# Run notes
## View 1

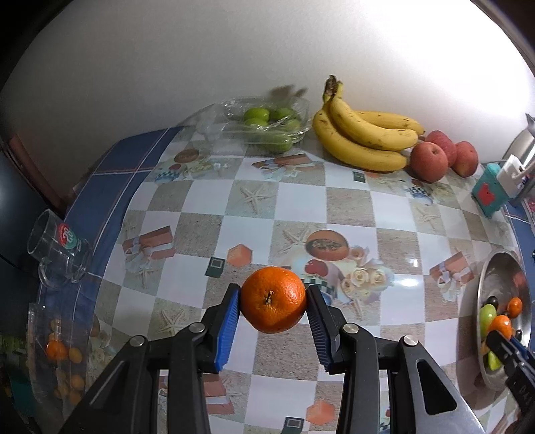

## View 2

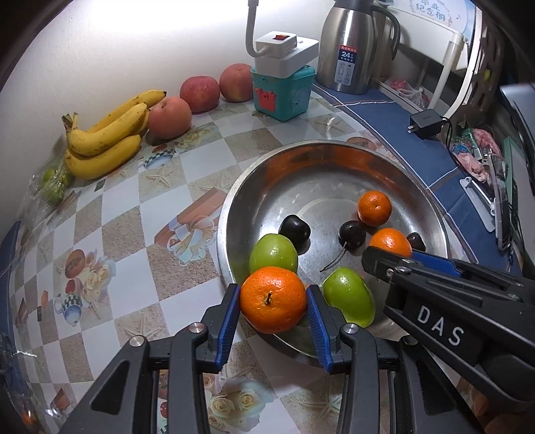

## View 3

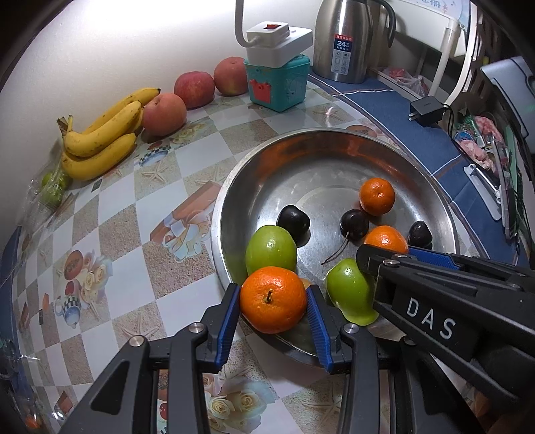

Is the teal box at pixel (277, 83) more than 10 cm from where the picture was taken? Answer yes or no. yes
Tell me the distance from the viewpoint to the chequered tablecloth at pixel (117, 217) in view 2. ~20.6 cm
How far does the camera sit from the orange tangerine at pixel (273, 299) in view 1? ~10.2 cm
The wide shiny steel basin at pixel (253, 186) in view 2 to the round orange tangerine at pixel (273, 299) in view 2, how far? ~12.5 cm
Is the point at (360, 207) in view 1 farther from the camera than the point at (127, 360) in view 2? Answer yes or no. yes
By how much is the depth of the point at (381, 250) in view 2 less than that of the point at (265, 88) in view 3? 12.2 cm
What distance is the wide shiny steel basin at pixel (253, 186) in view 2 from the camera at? ~19.7 cm
